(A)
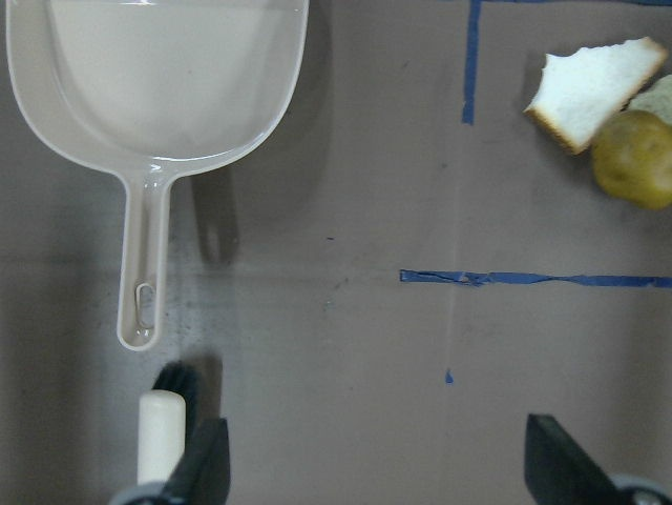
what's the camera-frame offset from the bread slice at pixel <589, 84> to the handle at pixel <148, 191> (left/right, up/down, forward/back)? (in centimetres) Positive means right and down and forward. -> [-35.2, 9.3, -3.6]
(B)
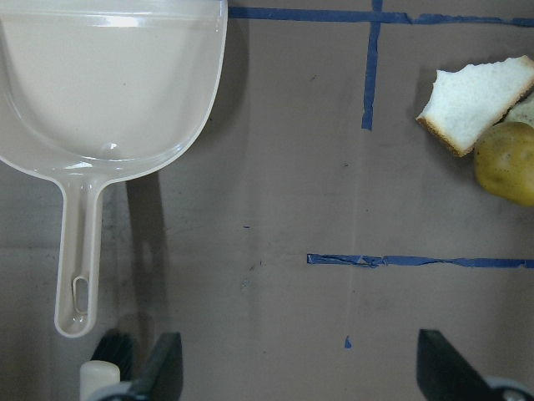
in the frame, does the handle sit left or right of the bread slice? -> left
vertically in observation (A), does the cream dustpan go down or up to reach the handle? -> down
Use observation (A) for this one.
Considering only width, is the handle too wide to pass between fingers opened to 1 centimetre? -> yes
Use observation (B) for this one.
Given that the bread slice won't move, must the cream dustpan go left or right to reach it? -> right
